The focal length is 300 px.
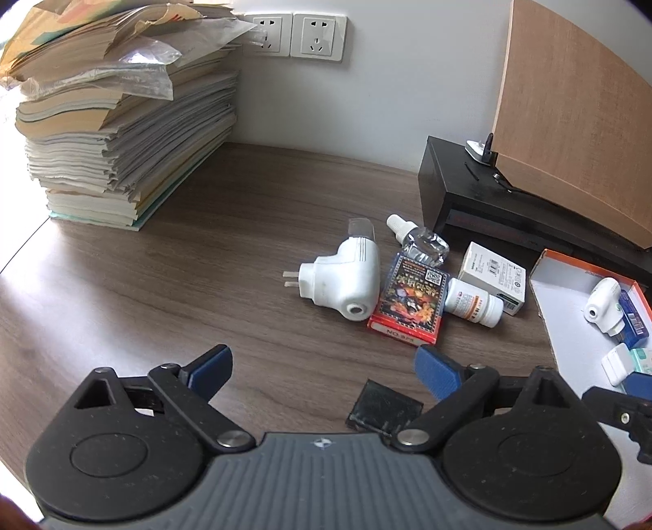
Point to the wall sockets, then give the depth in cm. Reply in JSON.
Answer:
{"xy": [294, 36], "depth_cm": 36.3}

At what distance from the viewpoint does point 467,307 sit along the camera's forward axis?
0.25 metres

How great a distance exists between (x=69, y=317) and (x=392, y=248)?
35.5cm

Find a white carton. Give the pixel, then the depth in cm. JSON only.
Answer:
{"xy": [494, 272], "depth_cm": 28.8}

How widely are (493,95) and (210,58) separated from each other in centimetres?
44.3

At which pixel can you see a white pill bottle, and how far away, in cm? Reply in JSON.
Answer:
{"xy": [472, 303], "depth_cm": 25.1}

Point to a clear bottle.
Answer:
(421, 241)

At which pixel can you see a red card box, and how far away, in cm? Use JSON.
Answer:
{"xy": [409, 299], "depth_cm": 25.8}

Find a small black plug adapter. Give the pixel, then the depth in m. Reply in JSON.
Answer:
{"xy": [384, 409], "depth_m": 0.186}

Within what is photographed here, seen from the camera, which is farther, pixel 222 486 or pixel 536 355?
pixel 536 355

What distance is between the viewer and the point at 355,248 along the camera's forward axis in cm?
24.7

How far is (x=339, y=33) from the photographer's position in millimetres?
350

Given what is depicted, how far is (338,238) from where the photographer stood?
33.7 cm

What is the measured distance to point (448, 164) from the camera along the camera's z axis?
13.58 inches

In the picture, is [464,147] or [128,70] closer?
[128,70]

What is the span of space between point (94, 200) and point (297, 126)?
346 millimetres

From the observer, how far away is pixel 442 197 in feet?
0.99

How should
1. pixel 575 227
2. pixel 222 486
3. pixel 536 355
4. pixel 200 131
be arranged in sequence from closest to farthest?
pixel 222 486
pixel 536 355
pixel 575 227
pixel 200 131

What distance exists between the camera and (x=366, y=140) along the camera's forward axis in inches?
18.60

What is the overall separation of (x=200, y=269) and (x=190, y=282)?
0.02m

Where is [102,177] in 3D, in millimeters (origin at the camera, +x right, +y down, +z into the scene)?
(-238, -109, 249)

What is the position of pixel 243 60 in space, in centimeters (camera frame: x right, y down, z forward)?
(-13.6, -36.8, 40.2)

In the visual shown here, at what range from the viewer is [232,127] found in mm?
494
